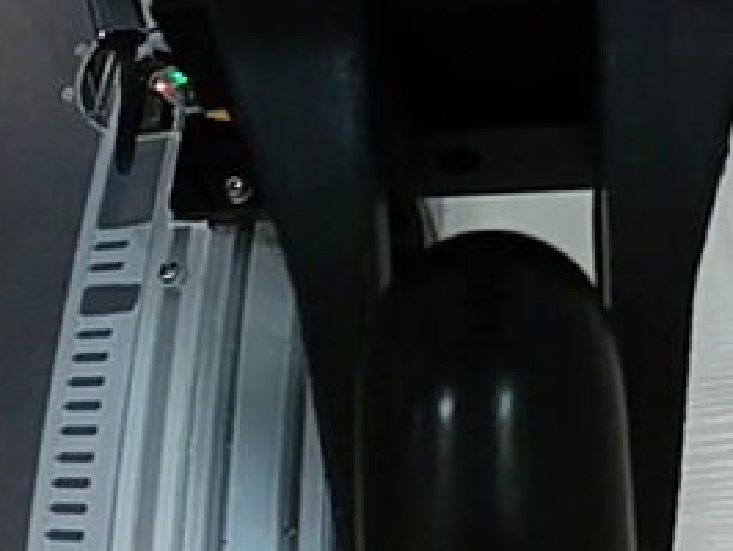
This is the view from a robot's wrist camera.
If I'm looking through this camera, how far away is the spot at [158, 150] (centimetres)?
Depth: 44.3 centimetres.
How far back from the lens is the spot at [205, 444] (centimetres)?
36.6 centimetres, roughly.
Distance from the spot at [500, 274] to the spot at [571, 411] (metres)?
Estimated: 0.014 metres.
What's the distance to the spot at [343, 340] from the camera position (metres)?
Roughly 0.098 metres from the viewpoint.
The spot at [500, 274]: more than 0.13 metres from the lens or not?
Nope.
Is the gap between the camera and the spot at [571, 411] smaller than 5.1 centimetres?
Nope.
